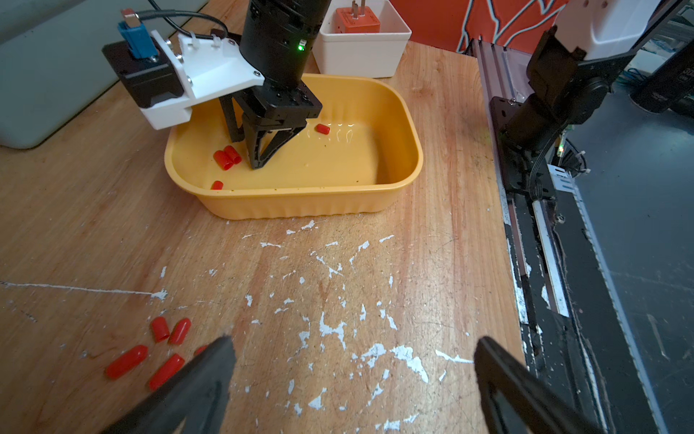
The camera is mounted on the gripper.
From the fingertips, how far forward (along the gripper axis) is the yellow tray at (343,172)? About 23.7cm
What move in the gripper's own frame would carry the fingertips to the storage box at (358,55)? Right: 1.2cm / up: 11.9cm / forward: 38.3cm
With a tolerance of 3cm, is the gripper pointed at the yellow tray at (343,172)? Yes
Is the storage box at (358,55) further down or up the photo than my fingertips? Up
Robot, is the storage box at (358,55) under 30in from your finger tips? Yes
